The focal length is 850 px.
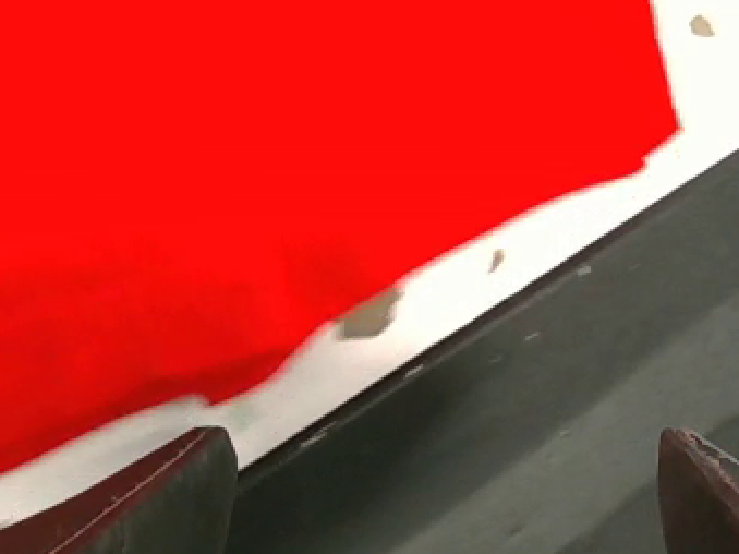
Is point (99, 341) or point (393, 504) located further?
point (393, 504)

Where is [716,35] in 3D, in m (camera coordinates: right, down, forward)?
(0.082, -0.057, 0.193)

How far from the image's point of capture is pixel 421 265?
17.6 centimetres

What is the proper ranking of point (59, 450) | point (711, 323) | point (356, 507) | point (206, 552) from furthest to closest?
point (711, 323), point (356, 507), point (59, 450), point (206, 552)

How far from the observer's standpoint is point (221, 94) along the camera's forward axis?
153 millimetres

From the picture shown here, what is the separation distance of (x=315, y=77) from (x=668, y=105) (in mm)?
85

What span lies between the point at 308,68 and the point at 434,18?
2.7cm

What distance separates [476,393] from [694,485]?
0.234ft

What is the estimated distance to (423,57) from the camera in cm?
16.6

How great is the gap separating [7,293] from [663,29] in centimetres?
14.4

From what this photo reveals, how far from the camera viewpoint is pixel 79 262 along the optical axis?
15.1 cm

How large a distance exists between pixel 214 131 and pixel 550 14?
0.073 meters

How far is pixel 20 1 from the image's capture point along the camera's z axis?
13.9 cm

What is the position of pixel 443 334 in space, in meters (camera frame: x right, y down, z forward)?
(0.016, 0.012, 0.182)

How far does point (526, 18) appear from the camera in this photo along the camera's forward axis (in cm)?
17.3

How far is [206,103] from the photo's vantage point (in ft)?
0.499

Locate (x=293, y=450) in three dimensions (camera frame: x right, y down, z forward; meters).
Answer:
(-0.015, 0.035, 0.173)

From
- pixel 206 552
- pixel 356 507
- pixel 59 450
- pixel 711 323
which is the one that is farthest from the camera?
pixel 711 323

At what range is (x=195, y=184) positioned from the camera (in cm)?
15.4

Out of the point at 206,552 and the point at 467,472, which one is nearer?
the point at 206,552

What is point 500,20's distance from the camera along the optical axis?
17.1cm

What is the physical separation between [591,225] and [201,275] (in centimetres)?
8.7

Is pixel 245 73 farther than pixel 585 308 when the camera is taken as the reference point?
No
